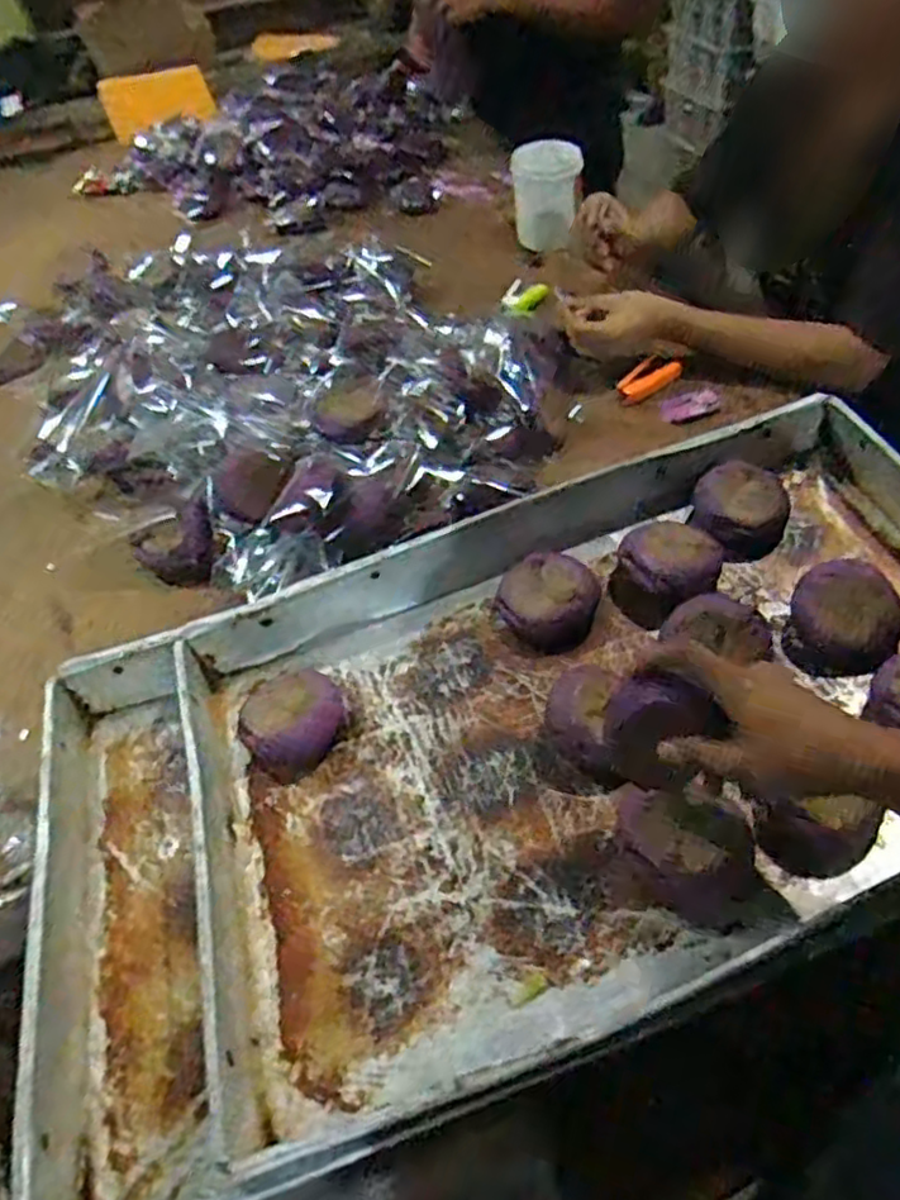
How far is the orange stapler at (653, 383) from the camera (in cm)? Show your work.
Endpoints: (620, 399), (680, 360)
Actual size ≈ 9.3 cm
Size in pixels = √((680 - 620)² + (399 - 360)²) = 72 px
Focal length ≈ 820 px
Depth = focal length · actual size / size in pixels = 820 · 9.3 / 72 = 105.9 cm
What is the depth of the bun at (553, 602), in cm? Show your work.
Endpoints: (492, 601), (600, 601)
Actual size ≈ 9.2 cm
Size in pixels = 600 - 492 = 108 px
Depth = focal length · actual size / size in pixels = 820 · 9.2 / 108 = 69.9 cm
